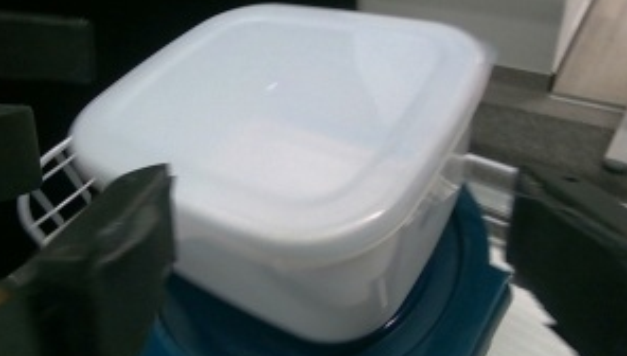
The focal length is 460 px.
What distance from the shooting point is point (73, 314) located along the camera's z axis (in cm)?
6.2

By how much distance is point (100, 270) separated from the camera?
0.205 feet

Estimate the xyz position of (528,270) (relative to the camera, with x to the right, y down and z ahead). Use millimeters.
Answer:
(41, 17, 88)

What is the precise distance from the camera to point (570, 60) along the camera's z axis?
1.719 meters

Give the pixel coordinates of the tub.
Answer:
(299, 155)

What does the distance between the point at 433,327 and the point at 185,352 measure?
0.088 m

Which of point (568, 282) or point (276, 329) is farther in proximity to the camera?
point (276, 329)

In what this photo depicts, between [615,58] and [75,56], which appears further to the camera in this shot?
[615,58]

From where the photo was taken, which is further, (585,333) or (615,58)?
(615,58)

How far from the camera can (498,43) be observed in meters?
1.616

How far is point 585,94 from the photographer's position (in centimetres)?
157.4

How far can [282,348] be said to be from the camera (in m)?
0.162

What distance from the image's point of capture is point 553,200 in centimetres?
8.3

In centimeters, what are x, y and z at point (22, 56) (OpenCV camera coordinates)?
(-11.7, -4.9, 18.0)

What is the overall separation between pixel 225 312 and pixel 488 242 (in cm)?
10.3

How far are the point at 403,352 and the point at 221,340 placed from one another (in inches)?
2.55

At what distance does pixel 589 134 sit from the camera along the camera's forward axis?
4.773 feet
